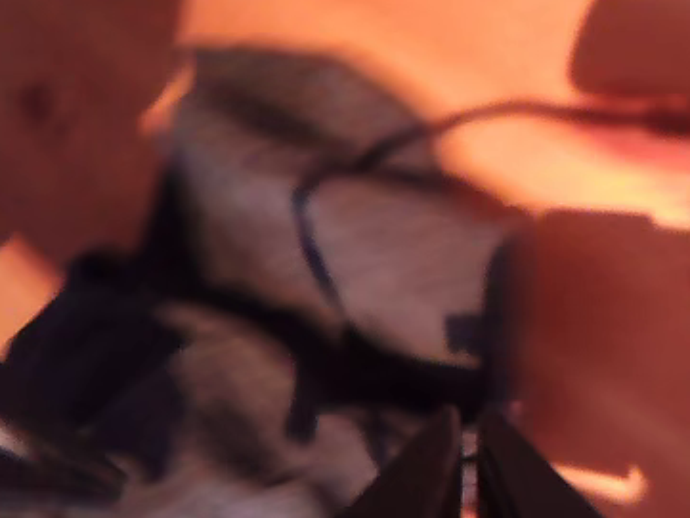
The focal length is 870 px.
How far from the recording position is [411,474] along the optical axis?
105mm

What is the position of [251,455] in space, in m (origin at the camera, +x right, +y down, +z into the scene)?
(-0.026, 0.056, 0.251)

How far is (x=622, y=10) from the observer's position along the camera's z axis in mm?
207

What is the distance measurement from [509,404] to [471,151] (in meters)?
0.068

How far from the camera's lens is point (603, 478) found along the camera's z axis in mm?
215

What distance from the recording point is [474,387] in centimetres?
22.6

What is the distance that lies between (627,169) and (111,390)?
0.511 ft

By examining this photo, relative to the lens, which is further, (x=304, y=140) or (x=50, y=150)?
(x=50, y=150)

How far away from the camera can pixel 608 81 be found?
0.687 ft

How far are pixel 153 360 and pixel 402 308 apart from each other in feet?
0.246

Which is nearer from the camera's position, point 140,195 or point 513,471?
point 513,471

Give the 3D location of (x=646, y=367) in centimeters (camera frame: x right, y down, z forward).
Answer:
(7.4, 2.7, 20.7)

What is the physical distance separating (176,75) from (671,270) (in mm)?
169

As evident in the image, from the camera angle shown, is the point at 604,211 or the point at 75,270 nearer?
the point at 604,211

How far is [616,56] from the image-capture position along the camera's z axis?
0.208m

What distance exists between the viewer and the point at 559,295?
219mm

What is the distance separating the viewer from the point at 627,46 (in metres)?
0.207
